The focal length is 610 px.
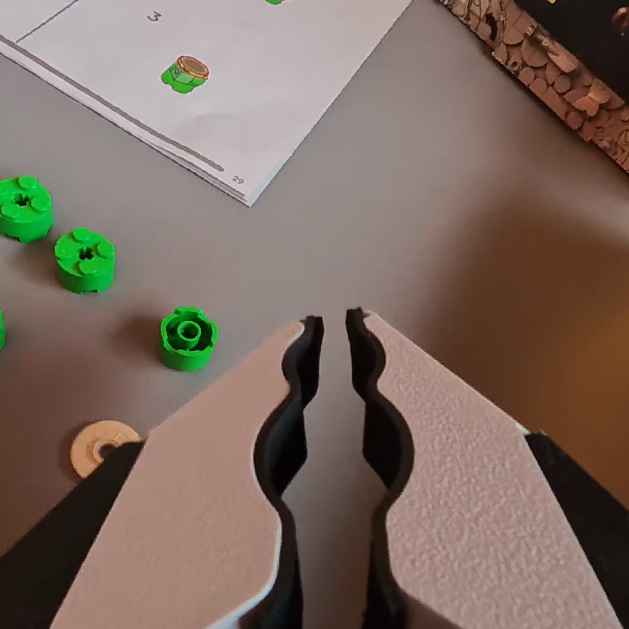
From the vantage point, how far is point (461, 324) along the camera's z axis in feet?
0.734

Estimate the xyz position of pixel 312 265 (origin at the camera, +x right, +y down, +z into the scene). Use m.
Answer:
(0.000, -0.015, 0.216)

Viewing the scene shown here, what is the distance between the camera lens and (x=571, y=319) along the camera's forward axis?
0.243 m

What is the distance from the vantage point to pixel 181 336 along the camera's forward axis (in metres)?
0.174

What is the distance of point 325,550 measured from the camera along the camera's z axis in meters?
0.166

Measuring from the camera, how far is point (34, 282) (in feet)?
0.593

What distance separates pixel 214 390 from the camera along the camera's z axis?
108 millimetres

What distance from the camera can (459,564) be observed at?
0.234ft

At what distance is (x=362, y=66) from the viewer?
0.919ft

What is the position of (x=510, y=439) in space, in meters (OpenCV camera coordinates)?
(0.031, 0.020, 0.092)

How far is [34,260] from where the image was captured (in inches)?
7.25
